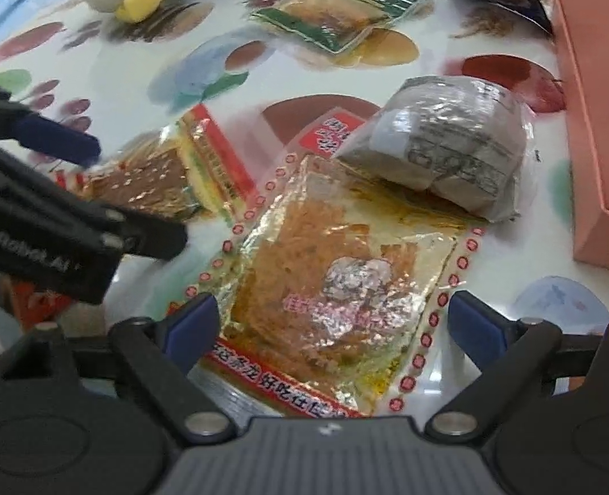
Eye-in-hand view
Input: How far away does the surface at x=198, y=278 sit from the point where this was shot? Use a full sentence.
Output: The surface at x=198, y=278 is at a depth of 173 millimetres.
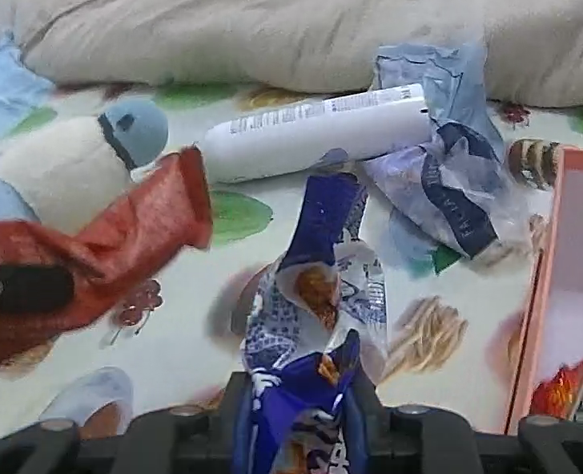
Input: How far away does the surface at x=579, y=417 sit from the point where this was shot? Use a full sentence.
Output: The surface at x=579, y=417 is at a depth of 280 millimetres.
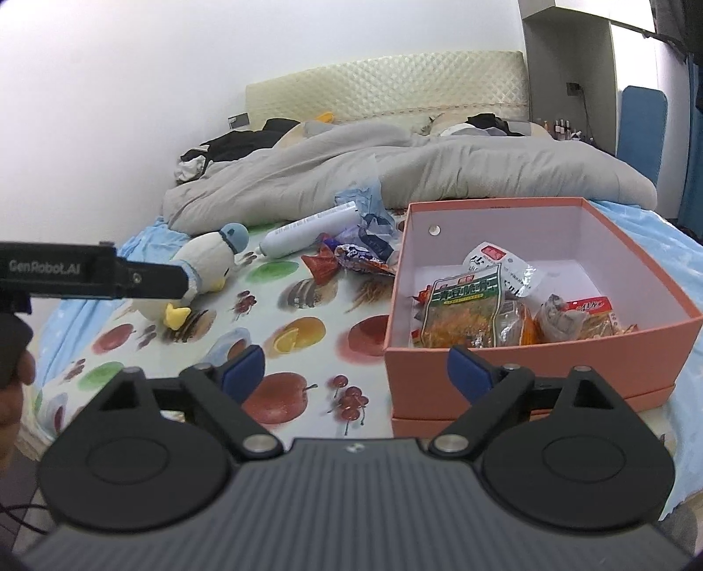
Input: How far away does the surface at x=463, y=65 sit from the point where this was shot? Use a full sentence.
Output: The surface at x=463, y=65 is at a depth of 1594 millimetres.
